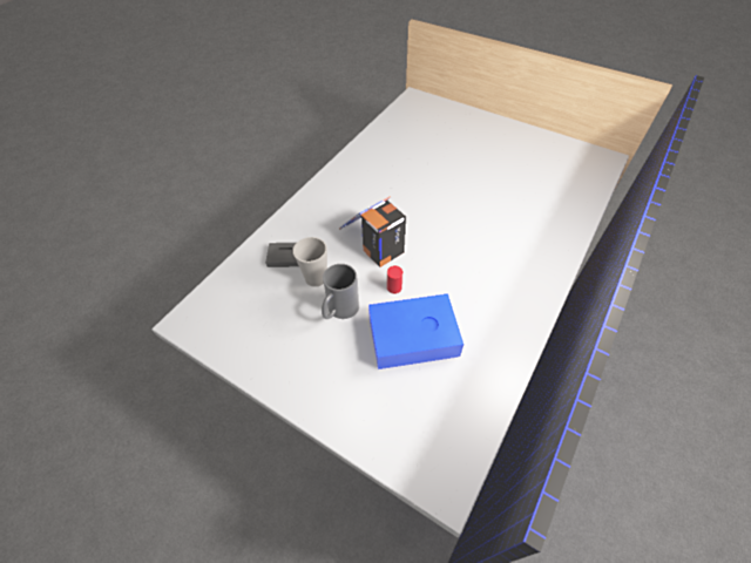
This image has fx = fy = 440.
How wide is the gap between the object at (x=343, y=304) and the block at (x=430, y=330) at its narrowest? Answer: about 1.2 in
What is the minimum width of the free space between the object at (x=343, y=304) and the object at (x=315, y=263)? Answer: about 1.3 in
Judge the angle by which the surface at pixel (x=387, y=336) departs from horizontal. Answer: about 0 deg
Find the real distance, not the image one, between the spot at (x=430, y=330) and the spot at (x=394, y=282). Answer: about 5.6 in
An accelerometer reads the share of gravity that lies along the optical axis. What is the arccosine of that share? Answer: about 37 deg
